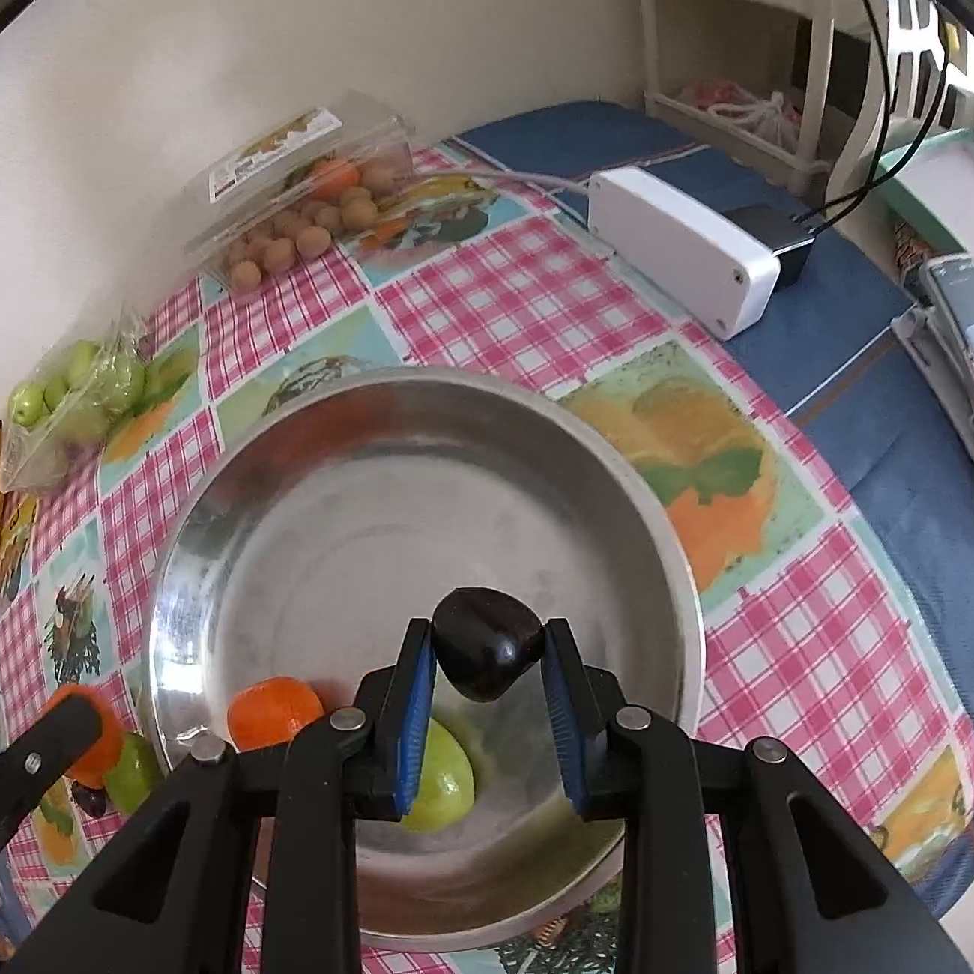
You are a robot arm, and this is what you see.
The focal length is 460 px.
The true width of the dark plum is 1 inch.
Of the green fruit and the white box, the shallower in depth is the green fruit.
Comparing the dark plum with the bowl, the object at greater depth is the bowl.
